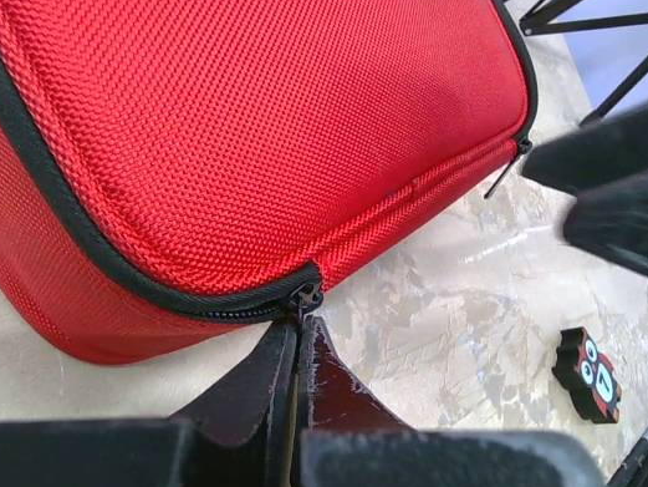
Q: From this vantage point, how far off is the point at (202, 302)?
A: about 0.106 metres
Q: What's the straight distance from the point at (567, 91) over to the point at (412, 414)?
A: about 0.509 metres
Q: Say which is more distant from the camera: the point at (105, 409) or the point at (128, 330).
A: the point at (105, 409)
